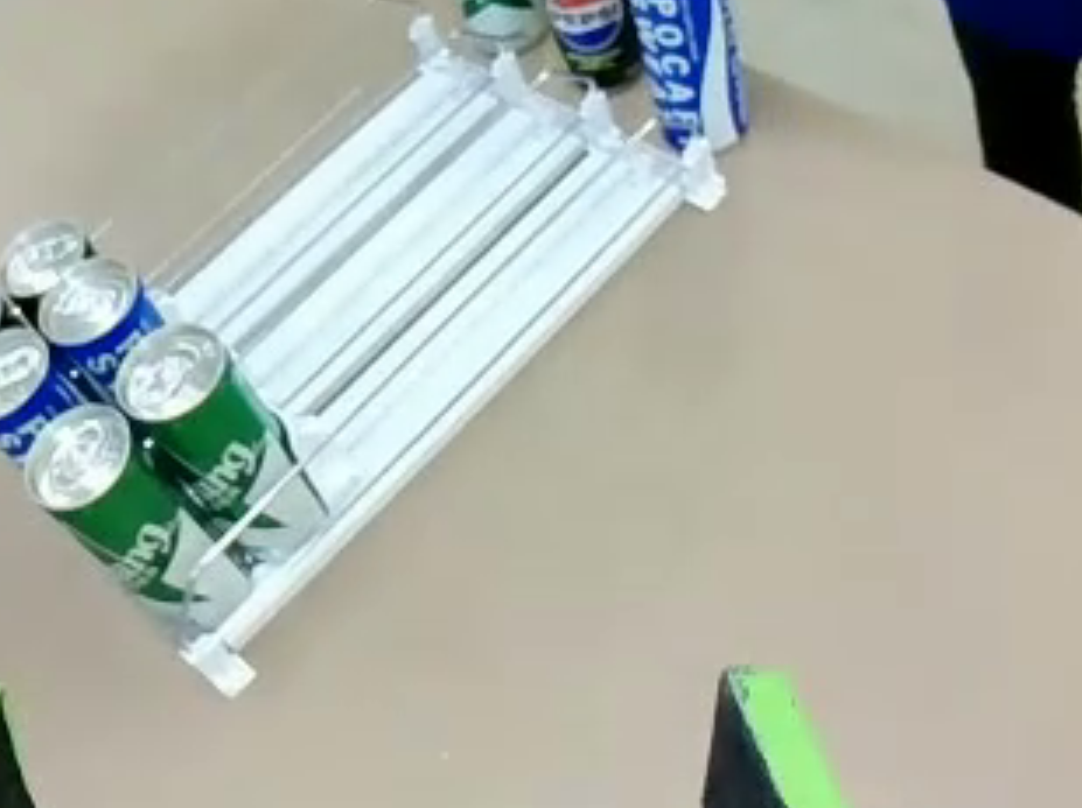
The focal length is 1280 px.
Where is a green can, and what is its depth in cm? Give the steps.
Location: (218, 438)
Opposite edges: (177, 477), (267, 410)
Apparent span = √((267 − 177)² + (477 − 410)²) = 112 px
Real span ≈ 4.9 cm
Depth = focal length × real span ÷ apparent span = 1280 × 4.9 ÷ 112 = 56.0 cm
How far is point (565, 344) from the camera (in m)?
0.66
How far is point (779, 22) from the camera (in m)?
2.02
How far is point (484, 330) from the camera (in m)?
0.68
